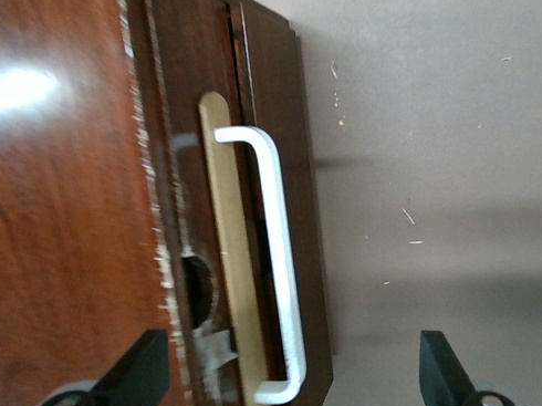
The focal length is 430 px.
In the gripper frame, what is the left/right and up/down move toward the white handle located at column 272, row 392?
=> left: 0.017 metres; down: 0.064 metres
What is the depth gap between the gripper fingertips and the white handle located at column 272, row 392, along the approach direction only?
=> 0.069 metres
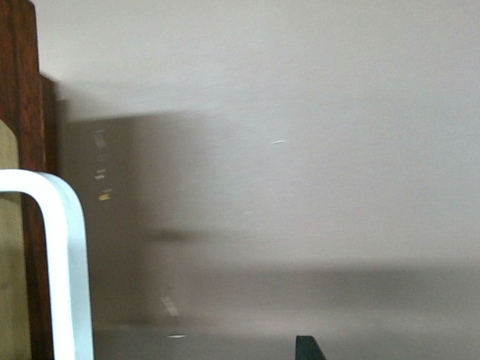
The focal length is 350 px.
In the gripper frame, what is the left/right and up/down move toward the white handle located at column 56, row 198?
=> left: 0.041 metres; up: 0.071 metres
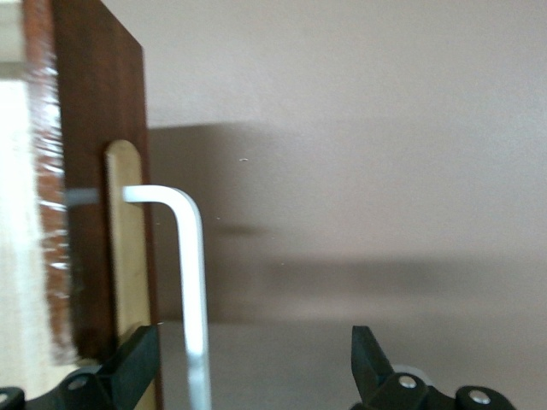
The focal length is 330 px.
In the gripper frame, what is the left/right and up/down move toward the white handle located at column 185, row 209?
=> left: 0.031 metres; up: 0.063 metres
